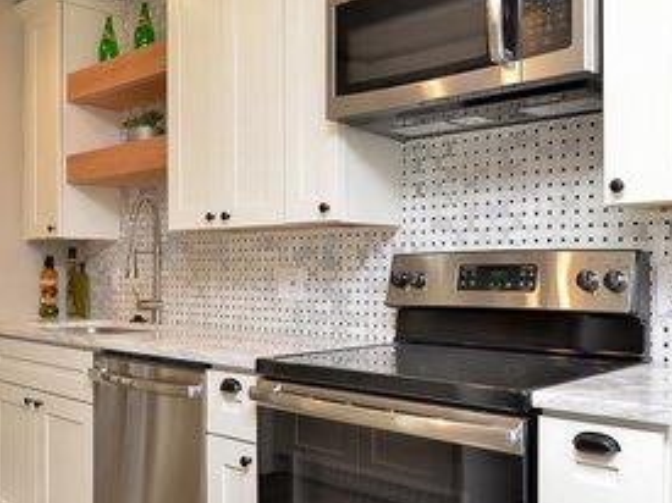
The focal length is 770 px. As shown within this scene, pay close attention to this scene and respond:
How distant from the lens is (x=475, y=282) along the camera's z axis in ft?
6.99

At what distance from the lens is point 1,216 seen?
3.66m

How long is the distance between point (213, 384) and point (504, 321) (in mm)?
828

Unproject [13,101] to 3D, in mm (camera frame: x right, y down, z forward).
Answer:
(-1576, -729, 3719)

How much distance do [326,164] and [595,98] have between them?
77 cm

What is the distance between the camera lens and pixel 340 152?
2.27 meters

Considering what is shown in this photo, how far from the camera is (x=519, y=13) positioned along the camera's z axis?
1831 mm

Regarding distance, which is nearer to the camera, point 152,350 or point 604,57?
point 604,57

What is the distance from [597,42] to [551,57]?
0.10 meters

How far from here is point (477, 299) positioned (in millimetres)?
2114

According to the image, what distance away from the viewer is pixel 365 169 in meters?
2.35

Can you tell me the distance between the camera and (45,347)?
2847 mm

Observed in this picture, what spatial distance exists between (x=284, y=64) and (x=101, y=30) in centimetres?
164

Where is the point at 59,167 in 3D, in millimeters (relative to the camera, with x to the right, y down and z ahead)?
(-1266, -383, 3486)

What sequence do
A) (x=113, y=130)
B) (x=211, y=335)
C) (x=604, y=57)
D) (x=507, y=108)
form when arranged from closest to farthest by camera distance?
1. (x=604, y=57)
2. (x=507, y=108)
3. (x=211, y=335)
4. (x=113, y=130)

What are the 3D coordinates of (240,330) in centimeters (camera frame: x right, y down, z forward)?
(-37, 31, 297)

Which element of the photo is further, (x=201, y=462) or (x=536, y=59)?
(x=201, y=462)

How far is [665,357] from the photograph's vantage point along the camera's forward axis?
187 centimetres

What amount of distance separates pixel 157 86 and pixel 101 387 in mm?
1367

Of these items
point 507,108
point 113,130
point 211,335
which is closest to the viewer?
point 507,108

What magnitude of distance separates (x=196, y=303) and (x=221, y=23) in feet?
3.85

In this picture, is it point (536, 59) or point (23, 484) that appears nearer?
point (536, 59)

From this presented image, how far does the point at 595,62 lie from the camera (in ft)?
5.66
